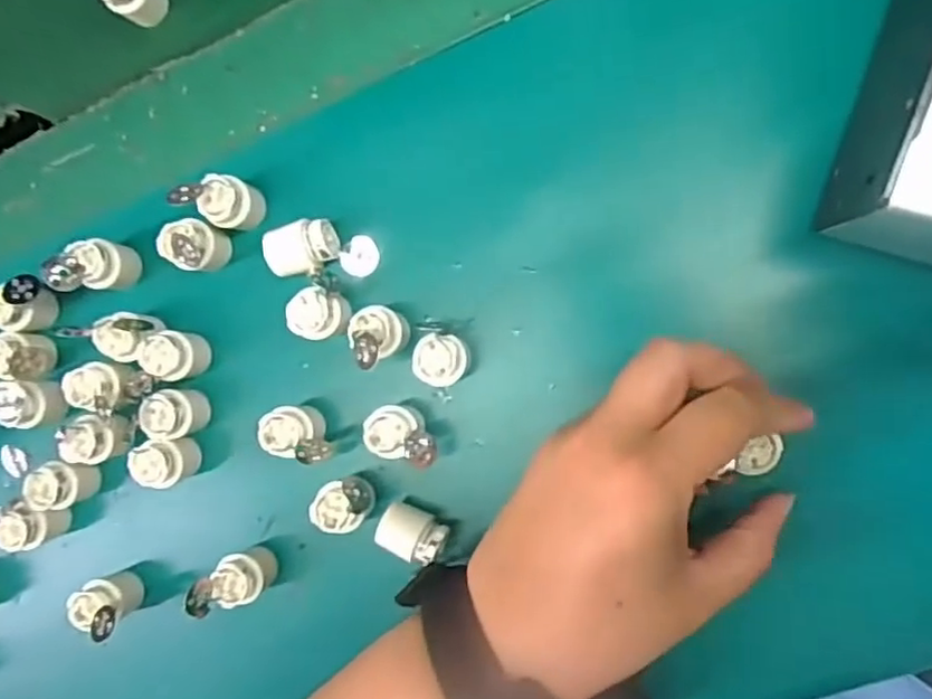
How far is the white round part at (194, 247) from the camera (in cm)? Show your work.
Edges: (155, 245), (232, 245)
Actual span ≈ 3.3 cm
Span in the image = 232 - 155 = 77 px
Focal length ≈ 720 px
Depth = focal length × actual span / span in the image = 720 × 3.3 / 77 = 30.9 cm
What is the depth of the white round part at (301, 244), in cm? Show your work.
Edges: (261, 246), (341, 246)
Actual span ≈ 3.4 cm
Span in the image = 341 - 261 = 80 px
Depth = focal length × actual span / span in the image = 720 × 3.4 / 80 = 30.6 cm
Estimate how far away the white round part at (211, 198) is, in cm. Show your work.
Edges: (181, 185), (258, 225)
Actual span ≈ 3.7 cm
Span in the image = √((258 - 181)² + (225 - 185)²) = 87 px
Depth = focal length × actual span / span in the image = 720 × 3.7 / 87 = 30.6 cm
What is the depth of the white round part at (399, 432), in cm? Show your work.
Edges: (361, 438), (435, 439)
Actual span ≈ 3.1 cm
Span in the image = √((435 - 361)² + (439 - 438)²) = 74 px
Depth = focal length × actual span / span in the image = 720 × 3.1 / 74 = 30.2 cm
